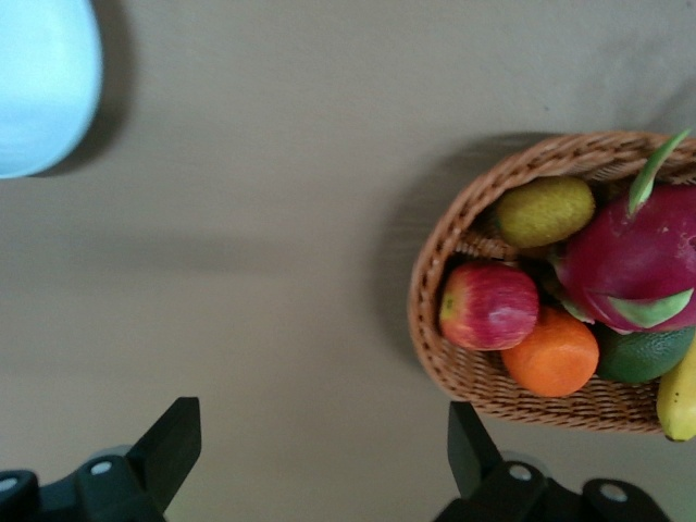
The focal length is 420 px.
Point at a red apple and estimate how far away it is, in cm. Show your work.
Position in the image: (489, 309)
Edge pixels: (440, 305), (538, 305)
Apparent size = 538 - 440 = 98 px
True size ~ 7.0 cm
Distance from the camera = focal length * true size / apparent size = 420 * 7.0 / 98 = 30.0 cm
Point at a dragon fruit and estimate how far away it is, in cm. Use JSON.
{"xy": [626, 269], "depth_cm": 27.1}
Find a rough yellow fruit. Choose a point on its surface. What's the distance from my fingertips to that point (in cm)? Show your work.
Where the fingertips would meet: pixel (324, 425), depth ~ 16.4 cm
Rough yellow fruit: pixel (539, 212), depth ~ 29.0 cm
Ahead = object depth - fingertip depth = 29.0 - 16.4 = 12.6 cm
Right of the fingertips ~ 14.1 cm
Down from the fingertips ~ -9.9 cm
Distance = sqrt(ahead**2 + right**2 + down**2) = sqrt(12.6**2 + 14.1**2 + (-9.9)**2) = 21.3 cm
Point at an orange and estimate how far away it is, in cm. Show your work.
Position in the image: (555, 361)
Edge pixels: (524, 387), (583, 324)
Apparent size = sqrt((583 - 524)**2 + (387 - 324)**2) = 86 px
True size ~ 6.8 cm
Distance from the camera = focal length * true size / apparent size = 420 * 6.8 / 86 = 33.2 cm
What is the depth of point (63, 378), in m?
0.42
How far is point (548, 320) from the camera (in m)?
0.33
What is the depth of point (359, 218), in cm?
35.8
